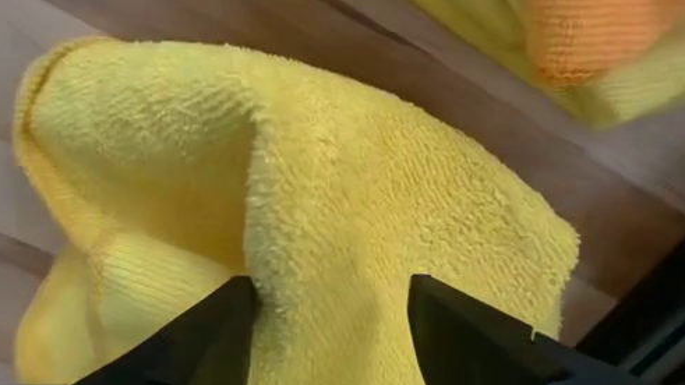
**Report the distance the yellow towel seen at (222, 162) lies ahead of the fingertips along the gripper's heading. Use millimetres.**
Roughly 14 mm.

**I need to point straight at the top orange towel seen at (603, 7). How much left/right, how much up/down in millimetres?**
Right by 60 mm, then up by 65 mm.

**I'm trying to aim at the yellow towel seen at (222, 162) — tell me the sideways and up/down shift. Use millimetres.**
Left by 29 mm, then up by 29 mm.

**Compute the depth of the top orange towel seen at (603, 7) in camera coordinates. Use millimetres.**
Roughly 103 mm.

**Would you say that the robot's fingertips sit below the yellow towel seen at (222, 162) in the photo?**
Yes.

